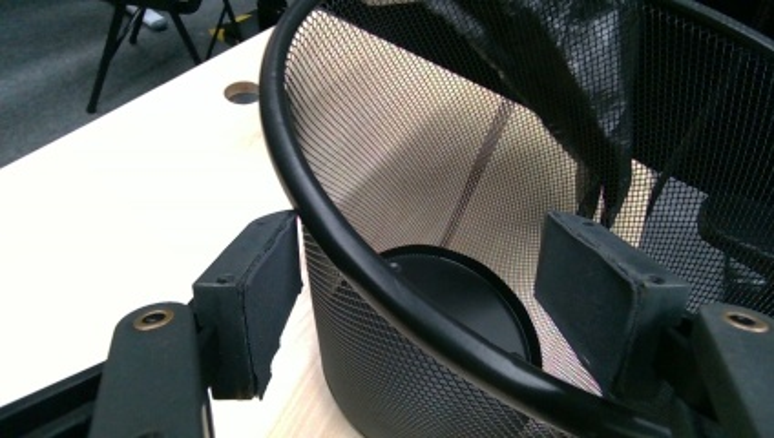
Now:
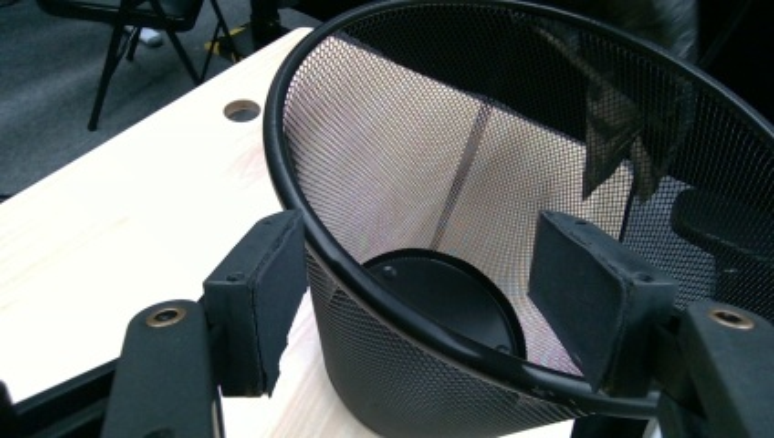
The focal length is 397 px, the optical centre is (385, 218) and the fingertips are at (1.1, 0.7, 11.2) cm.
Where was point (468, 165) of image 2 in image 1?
[486, 160]
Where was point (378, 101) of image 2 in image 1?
[387, 85]
